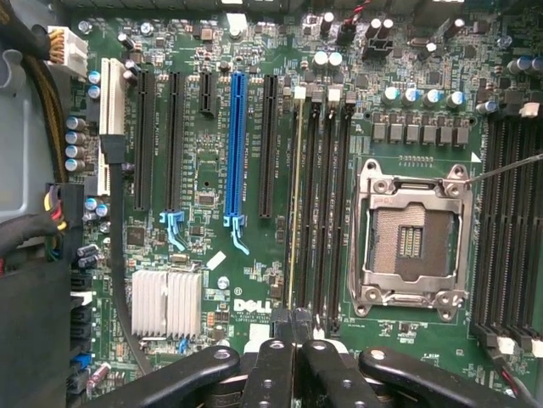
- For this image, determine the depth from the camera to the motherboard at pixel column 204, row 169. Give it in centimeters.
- 22.2 centimeters
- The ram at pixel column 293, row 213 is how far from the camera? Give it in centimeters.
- 21.3 centimeters
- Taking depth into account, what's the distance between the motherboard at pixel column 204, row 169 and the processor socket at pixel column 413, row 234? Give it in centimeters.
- 14.3 centimeters
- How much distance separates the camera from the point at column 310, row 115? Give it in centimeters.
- 21.2 centimeters
